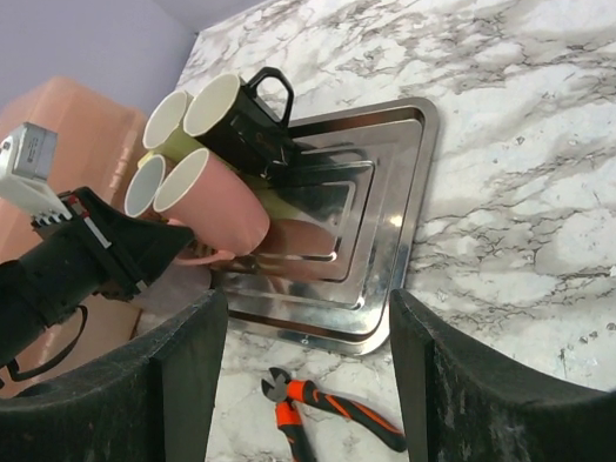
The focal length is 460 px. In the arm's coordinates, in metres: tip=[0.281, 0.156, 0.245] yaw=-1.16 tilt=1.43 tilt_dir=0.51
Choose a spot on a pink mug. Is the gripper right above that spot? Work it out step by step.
Pink mug: pixel (203, 195)
Spot straight below the gripper: (517, 405)
Offset right in the picture ~ -0.229 m
Offset up in the picture ~ 0.212 m
Picture right, in the arm's axes = (cos(yaw), sin(yaw)) = (cos(-1.16), sin(-1.16)) = (0.399, -0.917)
Picture up, in the arm's axes = (-sin(yaw), cos(yaw)) = (0.917, 0.399)
Move = offset right * picture right + offset up * picture up = -0.229 * (0.399, -0.917) + 0.212 * (0.917, 0.399) = (0.103, 0.295) m
New position = tip + move = (0.281, 0.156) + (0.103, 0.295) = (0.384, 0.451) m
Length of the move = sqrt(0.103**2 + 0.295**2) = 0.312 m
Lined up (within 0.02 m)? 0.312 >= 0.02, so no
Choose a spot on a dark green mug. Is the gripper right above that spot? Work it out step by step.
Dark green mug: pixel (227, 118)
Spot straight below the gripper: (517, 405)
Offset right in the picture ~ -0.193 m
Offset up in the picture ~ 0.287 m
Picture right, in the arm's axes = (cos(yaw), sin(yaw)) = (cos(-1.16), sin(-1.16)) = (0.399, -0.917)
Picture up, in the arm's axes = (-sin(yaw), cos(yaw)) = (0.917, 0.399)
Move = offset right * picture right + offset up * picture up = -0.193 * (0.399, -0.917) + 0.287 * (0.917, 0.399) = (0.186, 0.291) m
New position = tip + move = (0.281, 0.156) + (0.186, 0.291) = (0.467, 0.447) m
Length of the move = sqrt(0.186**2 + 0.291**2) = 0.345 m
Lined up (within 0.02 m)? 0.345 >= 0.02, so no
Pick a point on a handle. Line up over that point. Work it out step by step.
Handle: pixel (268, 72)
Spot straight below the gripper: (517, 405)
Offset right in the picture ~ -0.149 m
Offset up in the picture ~ 0.333 m
Picture right, in the arm's axes = (cos(yaw), sin(yaw)) = (cos(-1.16), sin(-1.16)) = (0.399, -0.917)
Picture up, in the arm's axes = (-sin(yaw), cos(yaw)) = (0.917, 0.399)
Move = offset right * picture right + offset up * picture up = -0.149 * (0.399, -0.917) + 0.333 * (0.917, 0.399) = (0.246, 0.270) m
New position = tip + move = (0.281, 0.156) + (0.246, 0.270) = (0.527, 0.426) m
Length of the move = sqrt(0.246**2 + 0.270**2) = 0.365 m
Lined up before moving (within 0.02 m)? 0.365 >= 0.02, so no
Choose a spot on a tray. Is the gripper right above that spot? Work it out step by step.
Tray: pixel (313, 288)
Spot straight below the gripper: (517, 405)
Offset right in the picture ~ -0.170 m
Offset up in the picture ~ 0.132 m
Picture right, in the arm's axes = (cos(yaw), sin(yaw)) = (cos(-1.16), sin(-1.16)) = (0.399, -0.917)
Picture up, in the arm's axes = (-sin(yaw), cos(yaw)) = (0.917, 0.399)
Move = offset right * picture right + offset up * picture up = -0.170 * (0.399, -0.917) + 0.132 * (0.917, 0.399) = (0.053, 0.209) m
New position = tip + move = (0.281, 0.156) + (0.053, 0.209) = (0.334, 0.365) m
Length of the move = sqrt(0.053**2 + 0.209**2) = 0.216 m
Lined up (within 0.02 m)? 0.216 >= 0.02, so no
